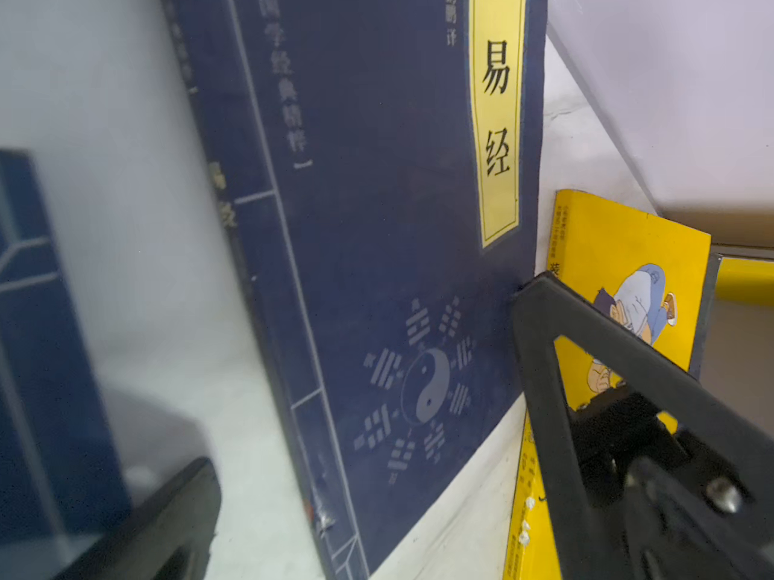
- I need the yellow cartoon book seen at [630, 259] at the dark book seen at [357, 15]. Do I move it left or right in the picture?
- left
- For the yellow cartoon book seen at [630, 259] to reach the dark book seen at [357, 15], which depth direction relative to the camera is needed: farther or closer?
- closer
- Using the dark book seen at [357, 15] as the origin, is the yellow cartoon book seen at [630, 259] up or down along the image's vertical axis?
- down
